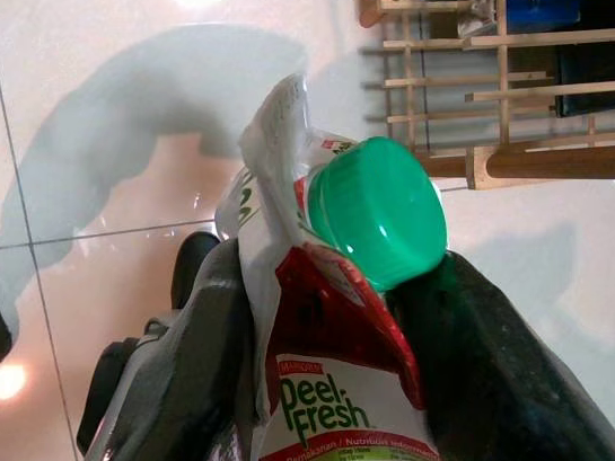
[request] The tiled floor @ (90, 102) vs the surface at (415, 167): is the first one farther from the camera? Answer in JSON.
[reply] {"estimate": true}
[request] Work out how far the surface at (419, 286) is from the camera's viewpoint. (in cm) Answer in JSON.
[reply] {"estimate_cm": 7.8}
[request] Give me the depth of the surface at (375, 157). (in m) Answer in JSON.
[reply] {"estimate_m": 0.077}
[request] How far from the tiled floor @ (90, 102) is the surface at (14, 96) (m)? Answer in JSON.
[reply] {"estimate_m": 0.092}
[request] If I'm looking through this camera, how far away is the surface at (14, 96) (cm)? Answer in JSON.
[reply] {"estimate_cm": 56.0}
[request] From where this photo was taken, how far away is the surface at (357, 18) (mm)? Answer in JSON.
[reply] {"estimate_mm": 617}
